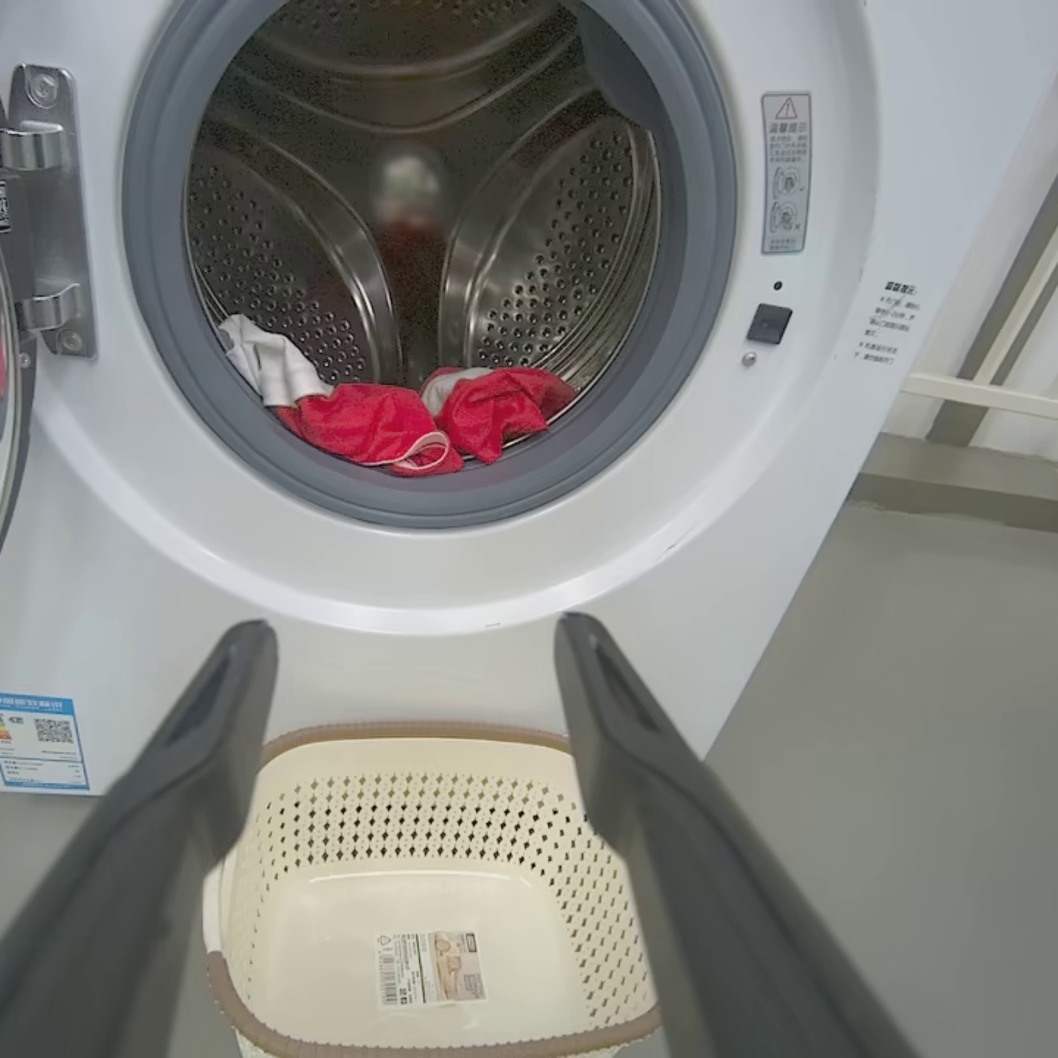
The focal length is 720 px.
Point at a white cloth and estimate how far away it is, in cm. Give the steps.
Location: (271, 362)
Edge pixels: (232, 315), (300, 398)
Apparent size = sqrt((300 - 232)^2 + (398 - 315)^2) = 107 px
Actual size: about 6.4 cm
Distance = focal length * actual size / apparent size = 720 * 6.4 / 107 = 43.1 cm
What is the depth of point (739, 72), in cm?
35.0
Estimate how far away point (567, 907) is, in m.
0.598
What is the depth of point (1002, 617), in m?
1.231
